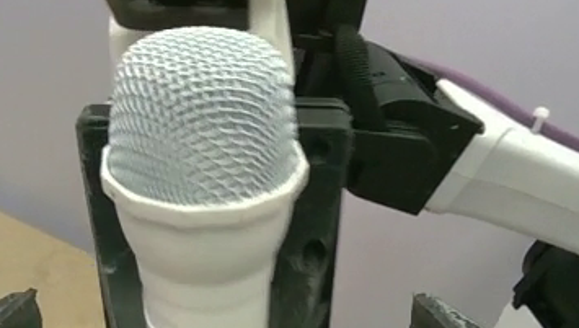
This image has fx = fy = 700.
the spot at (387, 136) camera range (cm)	31.6
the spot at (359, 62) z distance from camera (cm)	29.9
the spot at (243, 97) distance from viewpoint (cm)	15.4
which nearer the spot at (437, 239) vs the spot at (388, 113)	spot at (388, 113)
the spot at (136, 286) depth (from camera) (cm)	20.5
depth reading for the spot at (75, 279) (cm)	87.1
